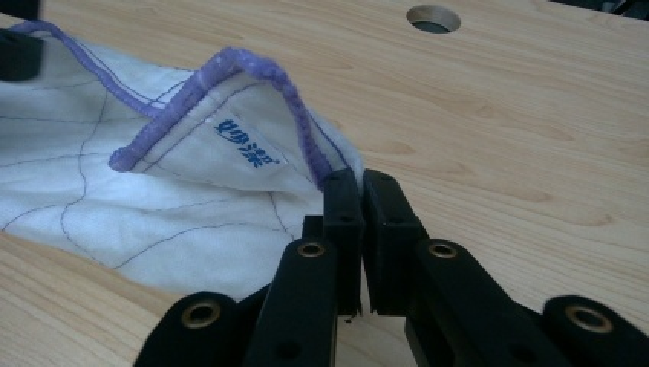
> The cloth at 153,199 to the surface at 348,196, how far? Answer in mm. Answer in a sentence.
The cloth at 153,199 and the surface at 348,196 are 136 mm apart.
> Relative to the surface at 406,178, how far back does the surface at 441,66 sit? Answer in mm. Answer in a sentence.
Along the viewing axis, the surface at 441,66 lies beyond the surface at 406,178 by 63 mm.
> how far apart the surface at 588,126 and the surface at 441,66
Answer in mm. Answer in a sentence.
Between the surface at 588,126 and the surface at 441,66, the distance is 111 mm.
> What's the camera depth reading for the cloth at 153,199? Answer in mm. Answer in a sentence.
Looking through the camera, the cloth at 153,199 is about 183 mm away.
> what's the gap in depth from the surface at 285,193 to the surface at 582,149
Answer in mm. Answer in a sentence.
Compared with the surface at 285,193, the surface at 582,149 is farther from the lens by 38 mm.
